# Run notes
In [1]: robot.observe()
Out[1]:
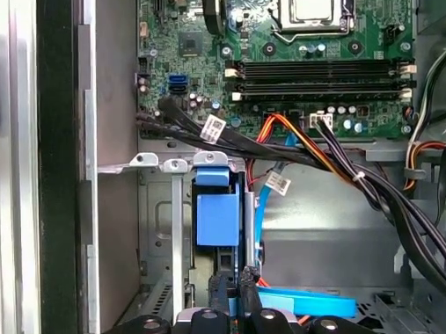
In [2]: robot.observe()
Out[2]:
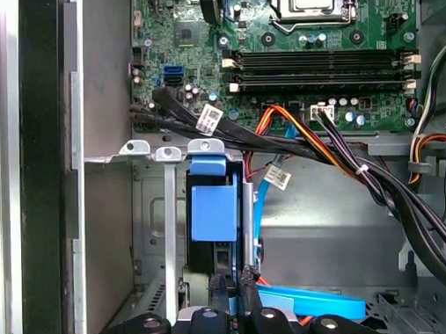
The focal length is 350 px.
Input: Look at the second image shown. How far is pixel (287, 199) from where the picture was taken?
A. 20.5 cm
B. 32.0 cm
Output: B
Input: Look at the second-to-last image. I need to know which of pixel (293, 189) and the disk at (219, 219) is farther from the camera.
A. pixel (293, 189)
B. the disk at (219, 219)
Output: A
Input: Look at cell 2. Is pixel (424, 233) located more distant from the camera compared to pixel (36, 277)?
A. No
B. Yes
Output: B
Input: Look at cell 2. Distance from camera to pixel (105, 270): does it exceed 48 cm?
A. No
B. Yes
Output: A
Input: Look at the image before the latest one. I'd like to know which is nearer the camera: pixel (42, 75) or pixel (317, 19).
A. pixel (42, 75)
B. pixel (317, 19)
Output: A
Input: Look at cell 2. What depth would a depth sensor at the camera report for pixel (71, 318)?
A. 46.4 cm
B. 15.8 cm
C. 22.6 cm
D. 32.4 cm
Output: B
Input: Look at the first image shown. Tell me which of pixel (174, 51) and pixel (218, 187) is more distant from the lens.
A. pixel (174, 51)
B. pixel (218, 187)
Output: A
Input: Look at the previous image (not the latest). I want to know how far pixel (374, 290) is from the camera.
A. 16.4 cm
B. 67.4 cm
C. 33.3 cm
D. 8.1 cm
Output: C
